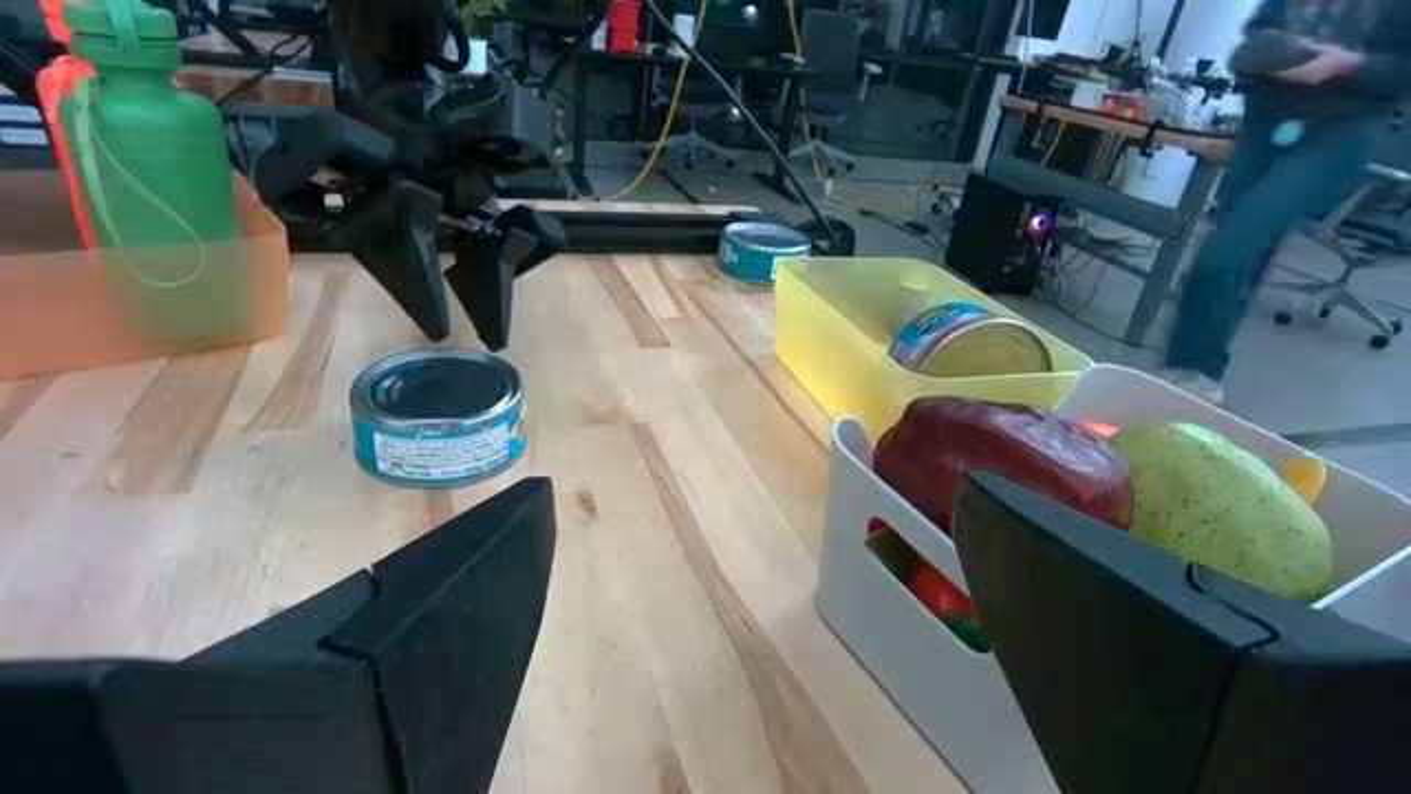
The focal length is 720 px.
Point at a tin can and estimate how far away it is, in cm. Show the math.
Location: (957, 342)
Endpoints: (896, 339), (1041, 339)
Size in pixels = 1041 − 896 = 145 px
Actual size ≈ 7.8 cm
Depth = focal length × actual size / size in pixels = 720 × 7.8 / 145 = 38.7 cm
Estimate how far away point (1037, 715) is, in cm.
8.5
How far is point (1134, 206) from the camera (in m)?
3.05
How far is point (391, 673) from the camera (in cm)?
6.2
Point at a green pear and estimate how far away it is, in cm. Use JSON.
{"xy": [1222, 514], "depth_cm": 22.3}
